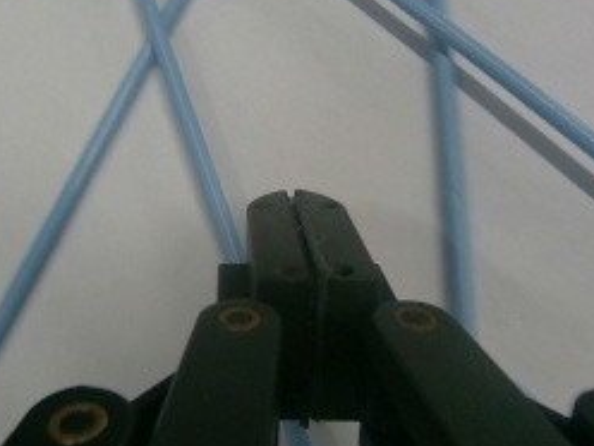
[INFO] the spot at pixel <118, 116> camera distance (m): 0.131
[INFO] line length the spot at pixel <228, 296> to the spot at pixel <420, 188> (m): 0.065
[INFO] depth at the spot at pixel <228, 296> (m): 0.081
